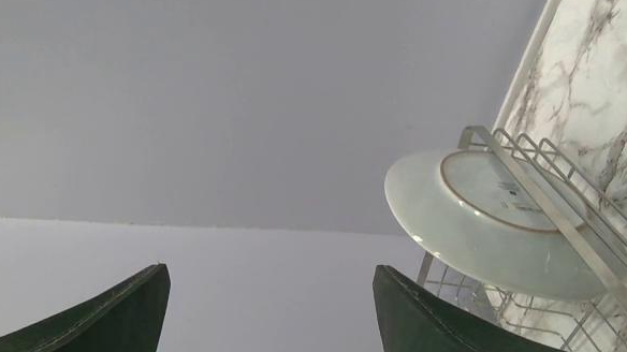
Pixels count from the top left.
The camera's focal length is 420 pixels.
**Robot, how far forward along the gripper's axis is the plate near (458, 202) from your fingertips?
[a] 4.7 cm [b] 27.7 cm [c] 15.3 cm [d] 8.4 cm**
c

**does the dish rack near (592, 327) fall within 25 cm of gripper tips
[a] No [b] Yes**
a

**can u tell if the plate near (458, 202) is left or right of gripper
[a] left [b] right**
b

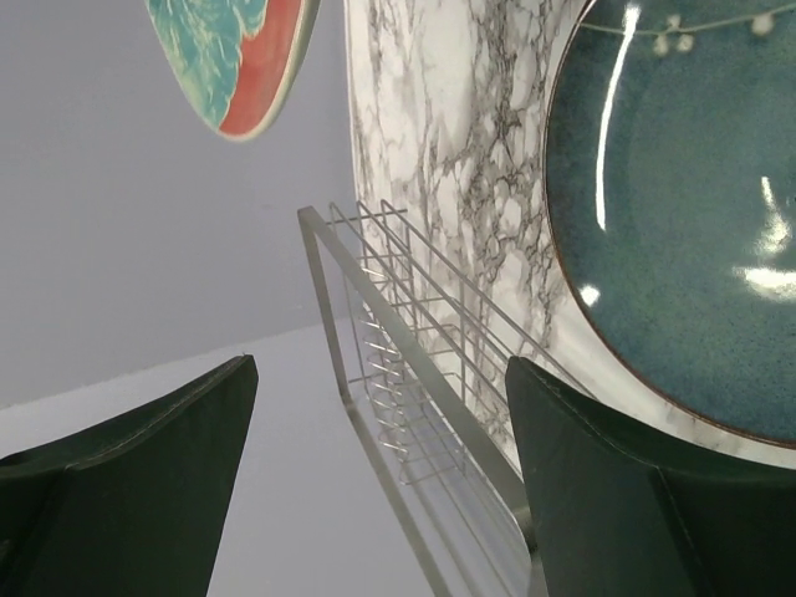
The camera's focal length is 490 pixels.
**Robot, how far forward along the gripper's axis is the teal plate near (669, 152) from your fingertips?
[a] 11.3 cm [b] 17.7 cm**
a

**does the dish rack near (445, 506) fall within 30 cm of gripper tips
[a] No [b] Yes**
a

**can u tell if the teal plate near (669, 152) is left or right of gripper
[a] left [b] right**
b

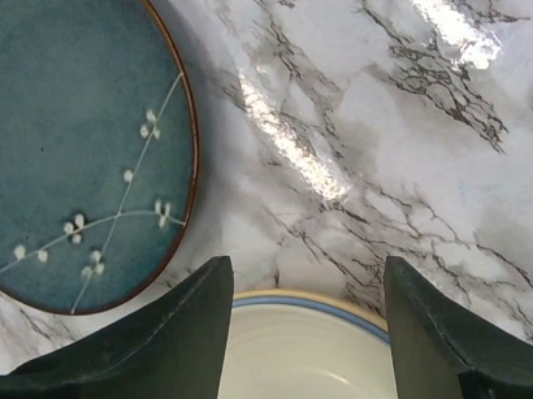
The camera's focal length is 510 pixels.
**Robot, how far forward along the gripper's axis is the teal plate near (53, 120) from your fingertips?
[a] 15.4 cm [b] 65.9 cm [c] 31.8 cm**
a

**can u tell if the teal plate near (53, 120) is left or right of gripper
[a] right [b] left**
b

